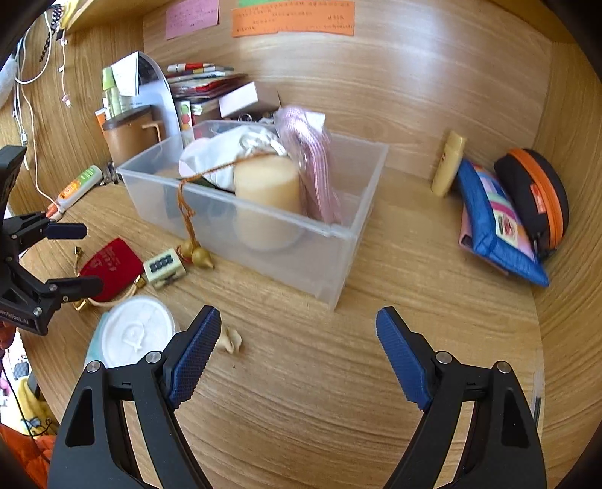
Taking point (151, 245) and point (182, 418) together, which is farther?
point (151, 245)

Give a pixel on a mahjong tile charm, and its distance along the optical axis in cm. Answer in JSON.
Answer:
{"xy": [164, 266], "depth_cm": 17.5}

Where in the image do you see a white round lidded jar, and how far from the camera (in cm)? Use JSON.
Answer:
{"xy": [136, 335], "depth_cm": 11.8}

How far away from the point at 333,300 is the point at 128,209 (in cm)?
28.9

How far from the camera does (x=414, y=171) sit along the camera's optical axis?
32.9 centimetres

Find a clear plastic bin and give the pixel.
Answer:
(361, 226)

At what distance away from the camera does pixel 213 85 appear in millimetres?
264

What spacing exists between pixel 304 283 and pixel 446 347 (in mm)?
127

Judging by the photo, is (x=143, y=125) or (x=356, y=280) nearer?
(x=356, y=280)

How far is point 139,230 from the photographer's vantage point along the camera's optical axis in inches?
8.98

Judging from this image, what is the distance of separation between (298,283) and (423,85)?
1.053 feet

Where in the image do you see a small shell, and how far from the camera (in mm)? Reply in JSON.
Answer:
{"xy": [231, 340], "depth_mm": 145}

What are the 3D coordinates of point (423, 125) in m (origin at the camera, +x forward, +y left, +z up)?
(0.275, -0.189, 0.186)

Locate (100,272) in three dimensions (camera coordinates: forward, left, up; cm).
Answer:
(16.1, 18.5, -2.1)

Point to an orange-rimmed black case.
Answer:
(534, 196)

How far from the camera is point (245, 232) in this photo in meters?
0.157

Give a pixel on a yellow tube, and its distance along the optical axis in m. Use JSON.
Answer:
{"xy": [448, 164], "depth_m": 0.256}

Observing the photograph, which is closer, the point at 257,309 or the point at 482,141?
the point at 257,309

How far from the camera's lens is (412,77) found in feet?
0.761

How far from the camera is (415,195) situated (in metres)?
0.294

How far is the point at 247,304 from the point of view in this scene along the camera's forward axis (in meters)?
0.173

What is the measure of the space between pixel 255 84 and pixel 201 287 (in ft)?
0.928

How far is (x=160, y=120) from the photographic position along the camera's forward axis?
29.2 centimetres
